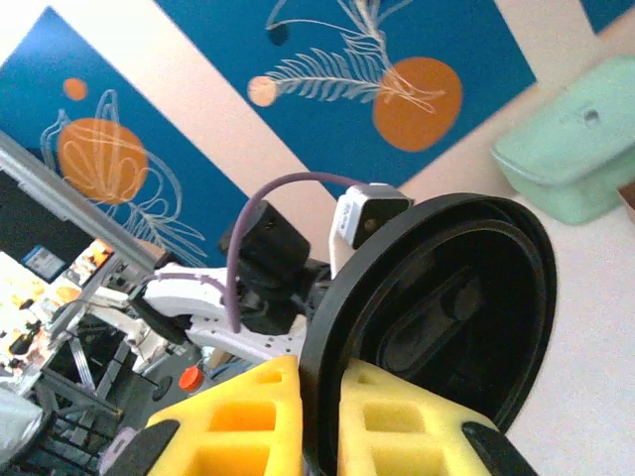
3D distance between the spot at (262, 416) and the spot at (499, 352): 8.3 centimeters.
Euclidean distance the spot at (524, 242) to the spot at (557, 203): 57.1 centimeters.
point-to-point distance the spot at (465, 236)–the spot at (620, 20): 81.0 centimeters.
the spot at (524, 242) depth value: 10.1 centimeters.
camera-to-spot at (557, 203) distance: 58.0 centimeters.
